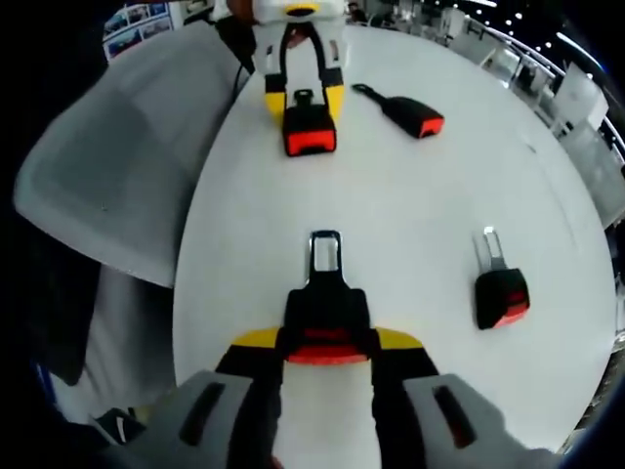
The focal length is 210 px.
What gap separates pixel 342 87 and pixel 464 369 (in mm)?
286

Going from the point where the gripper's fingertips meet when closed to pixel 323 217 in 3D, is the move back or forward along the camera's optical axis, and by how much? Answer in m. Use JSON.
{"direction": "forward", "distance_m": 0.036}

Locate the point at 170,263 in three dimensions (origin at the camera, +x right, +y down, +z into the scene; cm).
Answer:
(-13.3, 2.1, 14.8)

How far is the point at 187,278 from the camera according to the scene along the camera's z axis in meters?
0.14

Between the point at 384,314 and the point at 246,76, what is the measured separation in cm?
47.6

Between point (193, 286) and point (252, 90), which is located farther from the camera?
point (252, 90)

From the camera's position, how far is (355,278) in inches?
5.52

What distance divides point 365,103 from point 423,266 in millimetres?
237

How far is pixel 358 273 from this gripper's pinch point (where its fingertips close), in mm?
48

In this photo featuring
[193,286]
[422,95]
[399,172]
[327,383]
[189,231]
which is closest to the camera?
[327,383]

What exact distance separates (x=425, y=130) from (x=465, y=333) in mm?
215

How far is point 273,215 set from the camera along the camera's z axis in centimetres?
16.3

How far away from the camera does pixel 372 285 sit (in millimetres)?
138

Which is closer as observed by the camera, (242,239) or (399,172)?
(242,239)

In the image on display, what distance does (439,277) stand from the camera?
139mm

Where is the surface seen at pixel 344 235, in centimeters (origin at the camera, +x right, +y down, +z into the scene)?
(1.8, -0.3, 15.4)

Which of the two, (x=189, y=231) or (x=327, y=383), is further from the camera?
(x=189, y=231)

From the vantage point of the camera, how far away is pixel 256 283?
0.14 metres

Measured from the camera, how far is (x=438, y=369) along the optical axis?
0.357 ft

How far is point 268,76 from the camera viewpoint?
0.16m

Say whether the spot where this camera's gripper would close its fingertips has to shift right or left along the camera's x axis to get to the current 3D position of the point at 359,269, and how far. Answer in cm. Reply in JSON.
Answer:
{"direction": "right", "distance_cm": 2.4}

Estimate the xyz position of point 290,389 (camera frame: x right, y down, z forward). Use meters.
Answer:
(-0.019, 0.097, 0.108)

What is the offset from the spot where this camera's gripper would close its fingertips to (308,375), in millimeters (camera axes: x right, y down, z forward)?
(-12, 26, -13)

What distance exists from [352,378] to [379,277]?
7.3cm

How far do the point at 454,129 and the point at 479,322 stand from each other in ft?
0.87

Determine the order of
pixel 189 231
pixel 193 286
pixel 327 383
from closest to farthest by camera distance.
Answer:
pixel 327 383 → pixel 193 286 → pixel 189 231

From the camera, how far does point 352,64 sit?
33.2 centimetres
